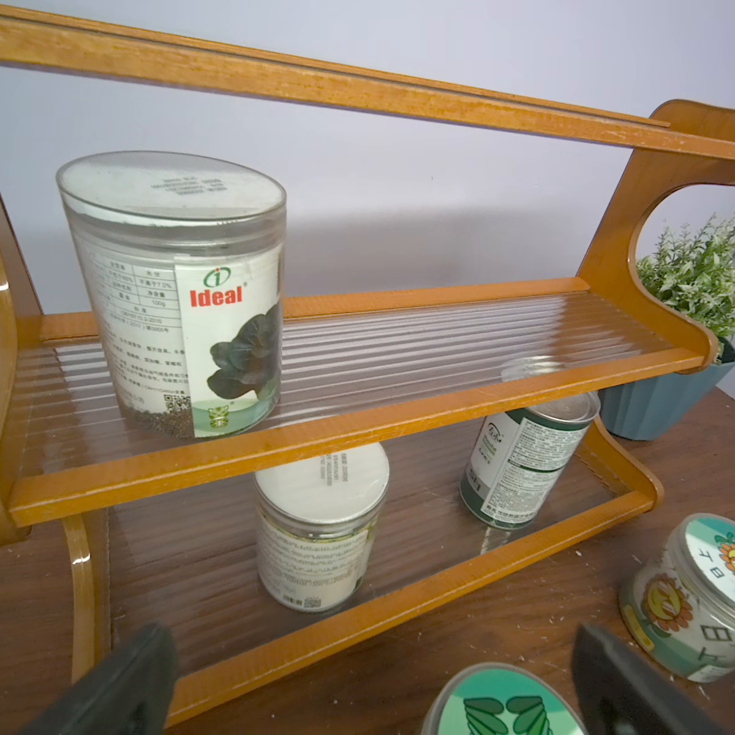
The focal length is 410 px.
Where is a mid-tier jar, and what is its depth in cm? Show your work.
Pixel: (174, 286)
Edge pixels: (89, 295), (281, 295)
Apparent size = 281 - 89 = 192 px
Physical size ~ 7.6 cm
Depth = focal length * physical size / apparent size = 410 * 7.6 / 192 = 16.2 cm
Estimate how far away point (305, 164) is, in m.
0.446
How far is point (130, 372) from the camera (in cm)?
18.2
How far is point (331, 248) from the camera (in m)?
0.509
